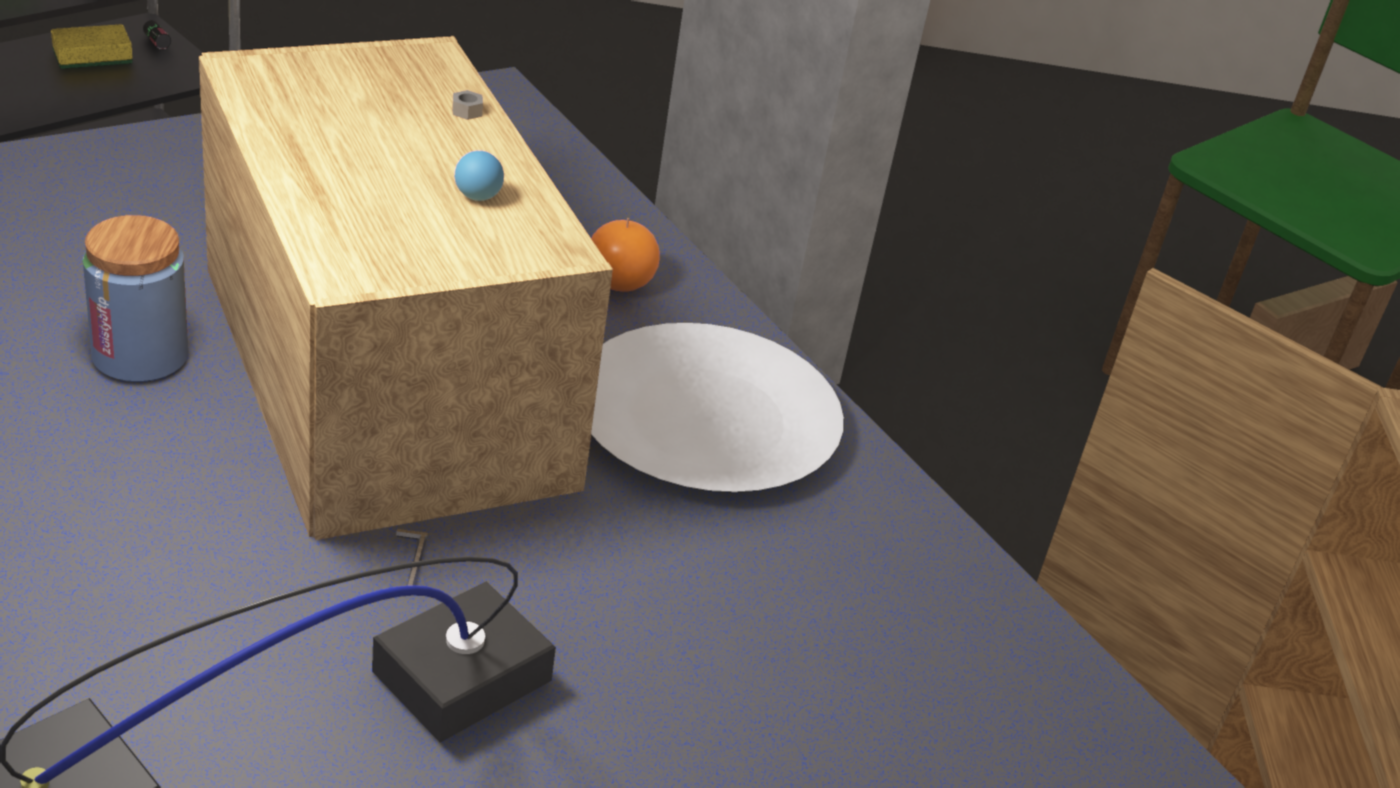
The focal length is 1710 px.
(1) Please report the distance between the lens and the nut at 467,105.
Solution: I'd estimate 4.8 feet.
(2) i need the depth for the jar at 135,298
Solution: Somewhere near 4.7 feet.
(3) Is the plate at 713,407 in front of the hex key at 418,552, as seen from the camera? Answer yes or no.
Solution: No.
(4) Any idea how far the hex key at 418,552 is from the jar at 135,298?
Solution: Somewhere around 1.1 feet.
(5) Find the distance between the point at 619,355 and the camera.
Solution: It's about 5.2 feet away.
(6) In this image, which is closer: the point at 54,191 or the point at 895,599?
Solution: Closer: the point at 895,599
